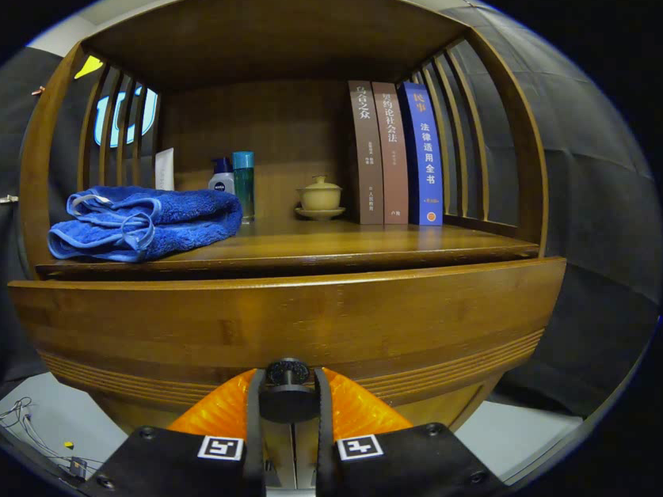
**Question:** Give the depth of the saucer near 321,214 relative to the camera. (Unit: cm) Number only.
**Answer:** 43.6

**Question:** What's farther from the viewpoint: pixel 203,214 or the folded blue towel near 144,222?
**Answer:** pixel 203,214

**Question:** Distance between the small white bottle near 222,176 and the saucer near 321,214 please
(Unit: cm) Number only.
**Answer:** 20.4

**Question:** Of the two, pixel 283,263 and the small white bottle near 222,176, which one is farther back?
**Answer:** small white bottle near 222,176

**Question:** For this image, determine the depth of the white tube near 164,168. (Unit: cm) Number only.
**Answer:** 39.6

